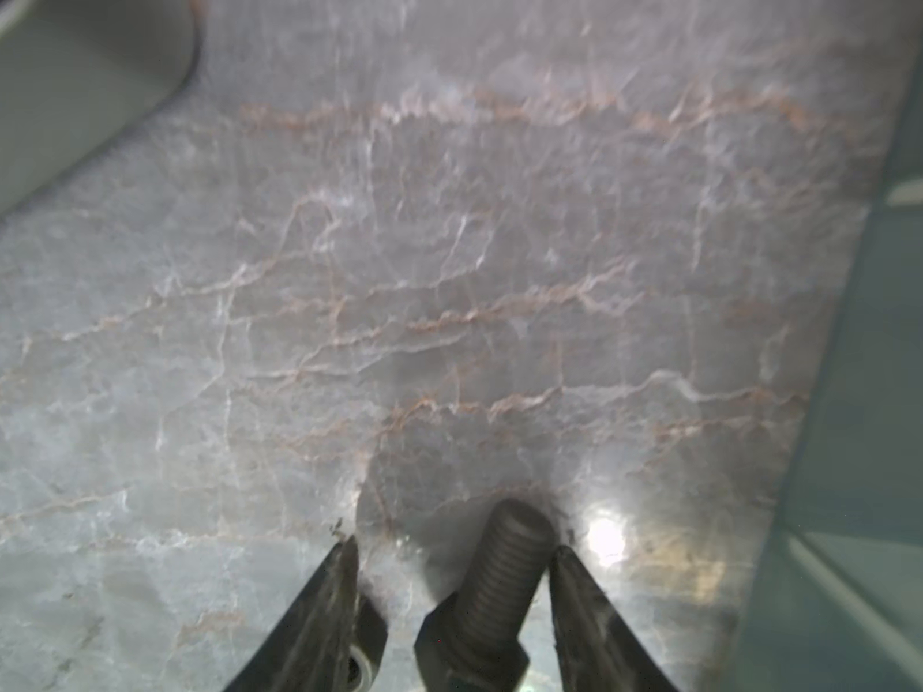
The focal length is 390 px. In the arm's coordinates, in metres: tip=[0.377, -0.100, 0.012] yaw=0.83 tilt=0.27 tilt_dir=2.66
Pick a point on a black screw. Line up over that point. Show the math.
Black screw: pixel (504, 581)
Going straight down, the gripper lands at: (450, 546)
Gap right in the image ~ 0.014 m
Gap up in the image ~ 0.003 m
Image right, in the arm's axes = (cos(yaw), sin(yaw)) = (cos(0.83), sin(0.83)) = (0.675, 0.738)
Image up, in the arm's axes = (-sin(yaw), cos(yaw)) = (-0.738, 0.675)
Move = gap right * image right + gap up * image up = 0.014 * (0.675, 0.738) + 0.003 * (-0.738, 0.675) = (0.007, 0.012) m
Target = tip + move = (0.377, -0.100) + (0.007, 0.012) = (0.384, -0.088) m
Length of the move = sqrt(0.007**2 + 0.012**2) = 0.014 m
Lined up before the move (within 0.02 m)? 0.014 < 0.02, so yes
